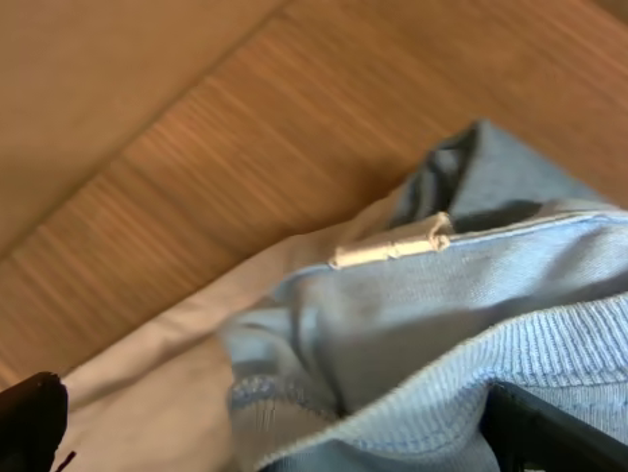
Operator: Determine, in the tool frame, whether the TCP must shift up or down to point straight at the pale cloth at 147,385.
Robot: It's down in the gripper's frame.
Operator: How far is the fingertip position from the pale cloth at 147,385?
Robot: Distance is 10.2 centimeters.
